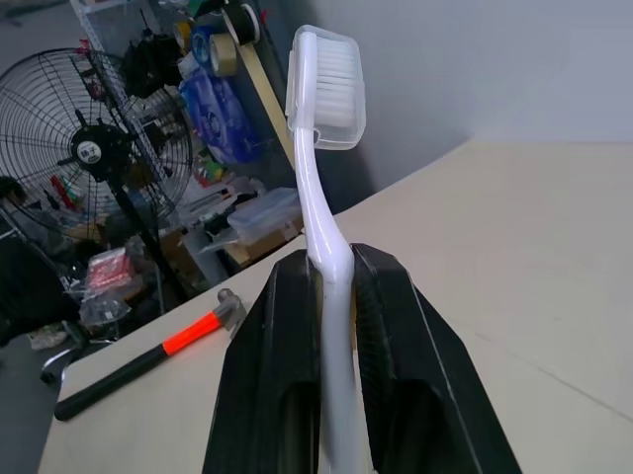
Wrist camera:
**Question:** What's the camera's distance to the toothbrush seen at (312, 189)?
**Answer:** About 10.7 centimetres from the camera.

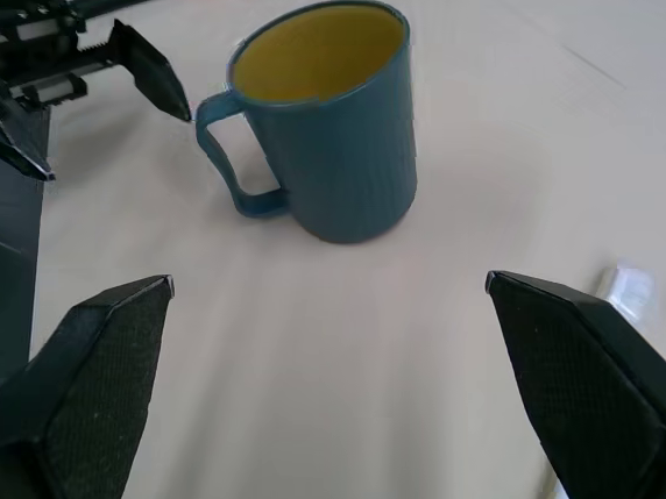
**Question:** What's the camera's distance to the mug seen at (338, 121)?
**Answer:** About 18.7 centimetres from the camera.

